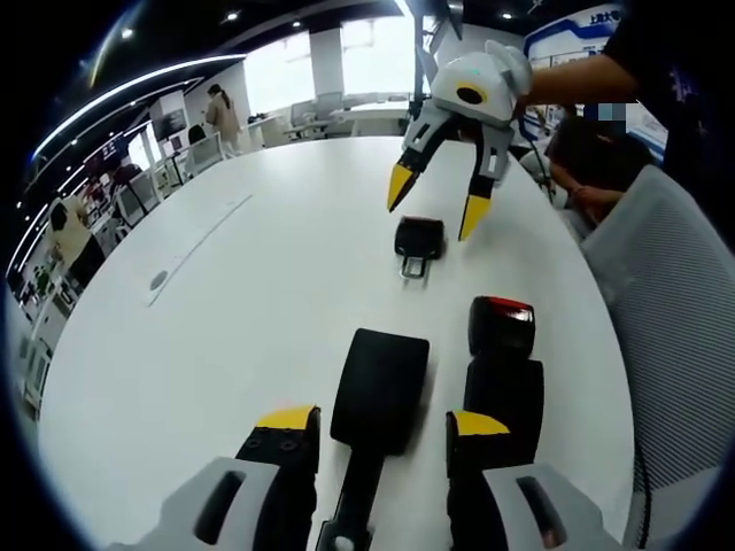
Prompt: Depth of the surface at column 516, row 220 minus depth of the surface at column 233, row 419 (mm)?
Response: The surface at column 516, row 220 sits 149 mm further back.

Prompt: How much distance separates the camera from the surface at column 366, row 99 (mm)?
Response: I'd say 2533 mm.

Prompt: Out of the surface at column 358, row 91 and the surface at column 192, row 409, which is closer in?
Response: The surface at column 192, row 409 is closest.

